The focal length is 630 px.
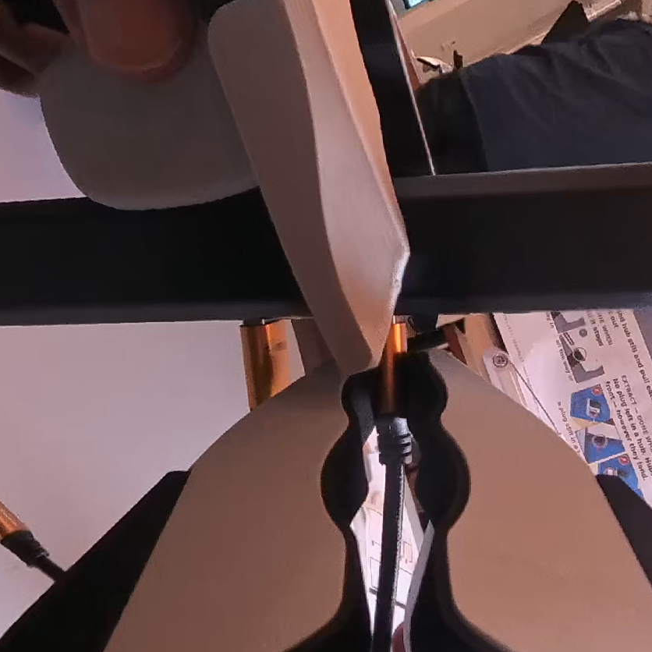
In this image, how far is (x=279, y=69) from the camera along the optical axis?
9.4 centimetres

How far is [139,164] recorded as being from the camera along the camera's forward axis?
113 mm

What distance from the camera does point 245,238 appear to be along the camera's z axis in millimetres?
120

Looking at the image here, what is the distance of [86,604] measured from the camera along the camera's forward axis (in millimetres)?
74

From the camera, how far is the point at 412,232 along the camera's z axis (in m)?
0.112

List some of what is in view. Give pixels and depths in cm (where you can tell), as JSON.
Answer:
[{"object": "hub", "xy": [54, 262], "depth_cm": 13.1}, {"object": "orange USB plug", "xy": [391, 359]}]

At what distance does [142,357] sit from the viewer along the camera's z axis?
0.347 meters
